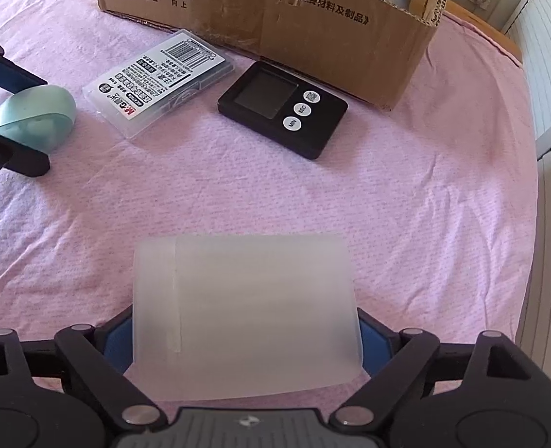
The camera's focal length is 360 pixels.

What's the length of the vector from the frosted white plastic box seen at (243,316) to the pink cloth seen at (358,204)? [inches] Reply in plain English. Close to 4.2 inches.
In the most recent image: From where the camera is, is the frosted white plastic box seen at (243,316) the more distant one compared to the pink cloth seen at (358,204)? no
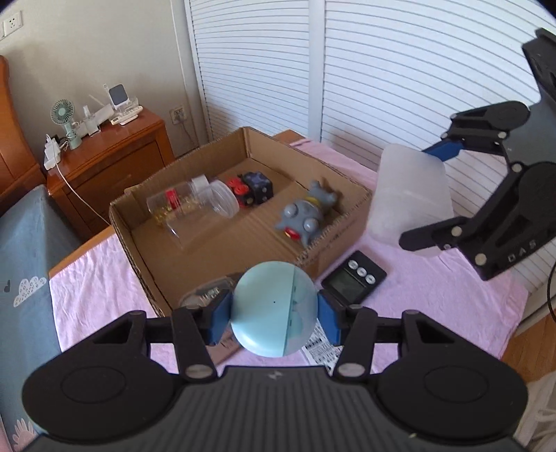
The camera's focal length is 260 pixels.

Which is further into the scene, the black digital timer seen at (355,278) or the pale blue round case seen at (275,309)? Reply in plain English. The black digital timer, I'd say.
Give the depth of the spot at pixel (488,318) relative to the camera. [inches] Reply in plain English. I'd say 9.2 inches.
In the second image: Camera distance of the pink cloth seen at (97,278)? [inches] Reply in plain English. Its depth is about 12.1 inches.
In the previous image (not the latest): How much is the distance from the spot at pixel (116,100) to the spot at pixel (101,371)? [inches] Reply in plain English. About 6.8 inches.
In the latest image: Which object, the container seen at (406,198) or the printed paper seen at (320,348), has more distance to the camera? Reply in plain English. The printed paper is further.
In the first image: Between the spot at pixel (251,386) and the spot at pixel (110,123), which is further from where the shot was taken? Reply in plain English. the spot at pixel (110,123)
